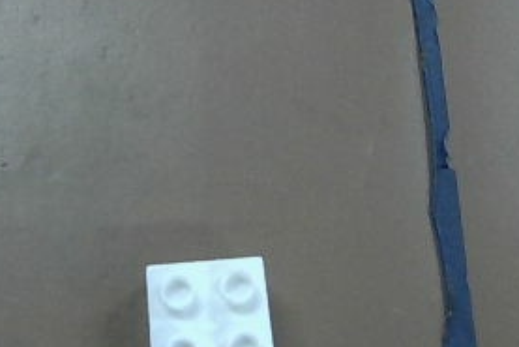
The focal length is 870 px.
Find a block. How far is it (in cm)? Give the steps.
Location: (207, 306)
Opposite edges: (150, 331), (269, 321)
Size in pixels = sqrt((269 - 150)^2 + (331 - 321)^2) = 119 px
Actual size: about 3.1 cm
Depth = focal length * actual size / size in pixels = 870 * 3.1 / 119 = 22.7 cm
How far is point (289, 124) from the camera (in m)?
0.271
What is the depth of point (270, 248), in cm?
25.6
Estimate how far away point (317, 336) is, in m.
0.246
